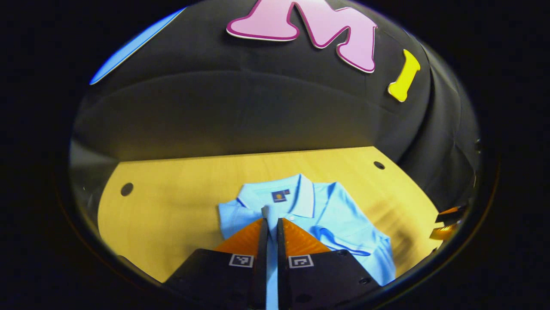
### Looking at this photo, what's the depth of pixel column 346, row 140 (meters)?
The distance from the camera to pixel column 346, row 140 is 0.424 meters.

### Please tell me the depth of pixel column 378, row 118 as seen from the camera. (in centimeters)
Pixel column 378, row 118 has a depth from the camera of 35.6 centimeters.

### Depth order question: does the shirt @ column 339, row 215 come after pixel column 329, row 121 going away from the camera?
no

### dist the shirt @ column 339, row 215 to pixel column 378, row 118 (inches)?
In the real scene, the shirt @ column 339, row 215 and pixel column 378, row 118 are separated by 15.2 inches, point to point.

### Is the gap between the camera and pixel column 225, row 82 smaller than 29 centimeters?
yes

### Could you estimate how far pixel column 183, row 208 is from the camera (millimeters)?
The z-distance from the camera to pixel column 183, row 208 is 216 millimeters.

